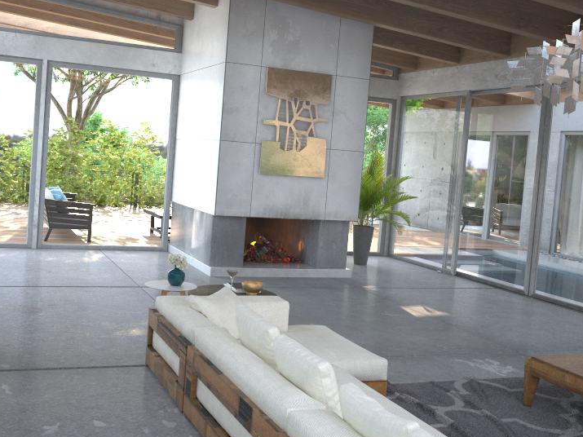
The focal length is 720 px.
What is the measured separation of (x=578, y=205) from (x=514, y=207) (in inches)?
43.3

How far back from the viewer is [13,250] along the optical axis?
9783 millimetres

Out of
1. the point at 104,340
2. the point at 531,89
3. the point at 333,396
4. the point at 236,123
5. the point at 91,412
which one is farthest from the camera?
the point at 531,89

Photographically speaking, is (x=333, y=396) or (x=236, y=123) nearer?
(x=333, y=396)

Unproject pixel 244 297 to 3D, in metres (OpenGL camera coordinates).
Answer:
(-0.35, -0.57, -5.29)

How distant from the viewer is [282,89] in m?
9.15

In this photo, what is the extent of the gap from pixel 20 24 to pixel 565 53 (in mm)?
8068

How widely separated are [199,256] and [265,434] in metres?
6.56

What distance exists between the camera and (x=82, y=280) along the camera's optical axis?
8116 mm

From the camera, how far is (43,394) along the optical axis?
173 inches

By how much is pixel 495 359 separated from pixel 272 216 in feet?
12.7

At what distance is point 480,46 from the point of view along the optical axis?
963cm

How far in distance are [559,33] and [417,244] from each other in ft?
13.9

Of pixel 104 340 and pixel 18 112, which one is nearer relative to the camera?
pixel 104 340

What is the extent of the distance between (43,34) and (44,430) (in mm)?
7403

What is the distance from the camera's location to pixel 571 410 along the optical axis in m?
5.00

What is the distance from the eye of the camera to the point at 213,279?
8886 mm

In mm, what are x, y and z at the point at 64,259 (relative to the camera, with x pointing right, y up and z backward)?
(-2996, -544, -9394)

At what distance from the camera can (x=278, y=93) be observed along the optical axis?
913cm

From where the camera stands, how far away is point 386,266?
11321mm

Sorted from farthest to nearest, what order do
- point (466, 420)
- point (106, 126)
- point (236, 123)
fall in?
point (106, 126)
point (236, 123)
point (466, 420)

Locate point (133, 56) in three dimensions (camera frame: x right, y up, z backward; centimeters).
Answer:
(-232, 237, -1042)

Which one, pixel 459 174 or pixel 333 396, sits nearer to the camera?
pixel 333 396
